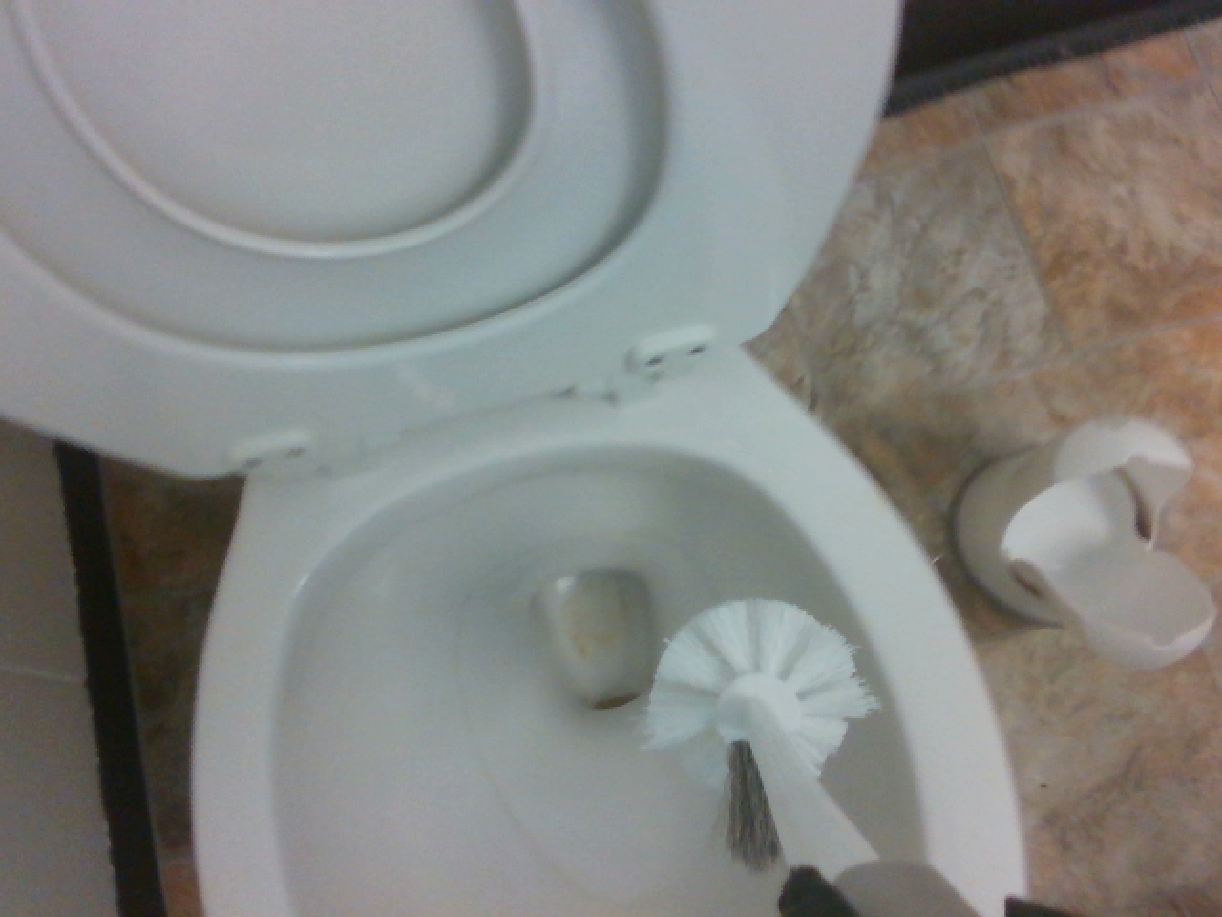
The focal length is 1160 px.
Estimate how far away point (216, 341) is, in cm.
42.8
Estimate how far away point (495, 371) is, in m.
0.469
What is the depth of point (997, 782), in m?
0.471
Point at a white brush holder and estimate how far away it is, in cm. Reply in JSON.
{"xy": [1058, 520], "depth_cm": 81.3}
